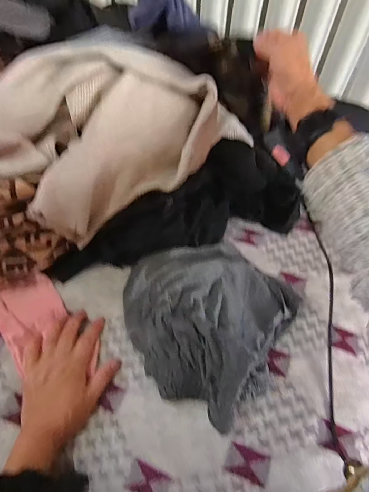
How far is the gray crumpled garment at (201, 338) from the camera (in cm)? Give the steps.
Edges: (130, 273), (267, 367)
True size ≈ 23.6 cm
Size in pixels = √((267 - 130)² + (367 - 273)²) = 166 px
Focal length ≈ 330 px
Depth = focal length · true size / size in pixels = 330 · 23.6 / 166 = 46.9 cm
